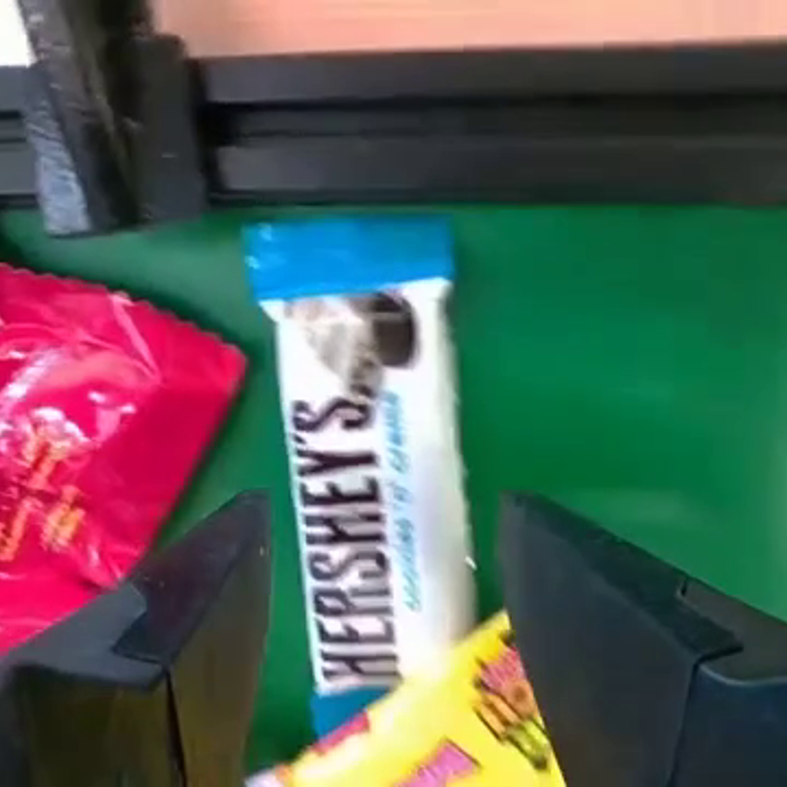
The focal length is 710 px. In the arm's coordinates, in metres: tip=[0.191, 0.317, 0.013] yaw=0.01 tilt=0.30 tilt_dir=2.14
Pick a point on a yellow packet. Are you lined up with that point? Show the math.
Yellow packet: pixel (451, 731)
Going straight down, the gripper lands at: (399, 505)
Error right in the picture ≈ 0.010 m
Error up in the picture ≈ -0.039 m
Picture right, in the arm's axes = (cos(yaw), sin(yaw)) = (cos(0.01), sin(0.01)) = (1.000, 0.010)
Picture up, in the arm's axes = (-sin(yaw), cos(yaw)) = (-0.010, 1.000)
Move = error right × picture right + error up × picture up = 0.010 × (1.000, 0.010) + (-0.039) × (-0.010, 1.000) = (0.010, -0.039) m
Goal = tip + move = (0.191, 0.317) + (0.010, -0.039) = (0.201, 0.278) m
Distance to move = √(0.010² + (-0.039)²) = 0.040 m
Lined up (within 0.02 m)? 0.040 ≥ 0.02, so no
